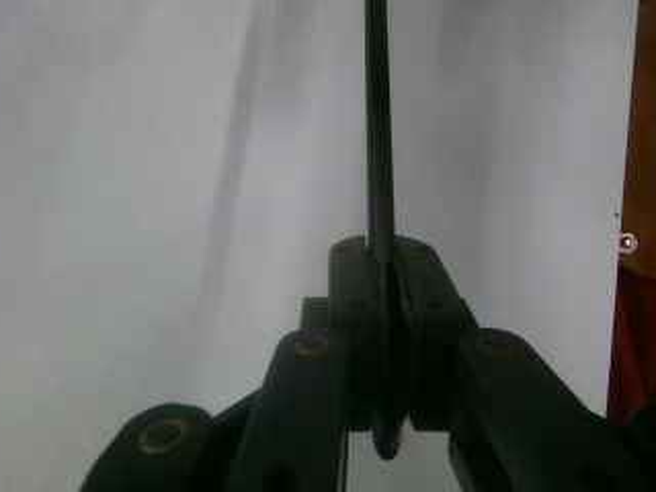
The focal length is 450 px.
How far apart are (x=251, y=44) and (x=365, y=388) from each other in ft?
0.451

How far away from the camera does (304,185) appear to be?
0.524 feet

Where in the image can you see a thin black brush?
(380, 121)

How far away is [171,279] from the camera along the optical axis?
0.481ft

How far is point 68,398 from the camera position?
0.136 meters

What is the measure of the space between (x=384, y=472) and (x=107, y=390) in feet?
0.303

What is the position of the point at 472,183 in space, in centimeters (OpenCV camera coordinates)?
(5.6, -2.4, 17.0)

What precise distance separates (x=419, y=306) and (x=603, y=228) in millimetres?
137

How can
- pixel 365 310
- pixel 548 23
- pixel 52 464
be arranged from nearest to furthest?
pixel 365 310
pixel 52 464
pixel 548 23

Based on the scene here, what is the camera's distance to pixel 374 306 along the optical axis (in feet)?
0.267

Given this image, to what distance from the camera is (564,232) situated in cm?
17.3

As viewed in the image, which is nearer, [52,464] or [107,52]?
[52,464]

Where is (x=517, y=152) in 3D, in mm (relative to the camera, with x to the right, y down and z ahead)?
(76, -37, 176)

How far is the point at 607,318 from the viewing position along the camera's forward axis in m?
0.169

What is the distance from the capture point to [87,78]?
0.154 m

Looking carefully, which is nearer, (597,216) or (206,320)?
(206,320)

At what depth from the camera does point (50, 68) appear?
0.152 metres

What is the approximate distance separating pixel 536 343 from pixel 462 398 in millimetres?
106
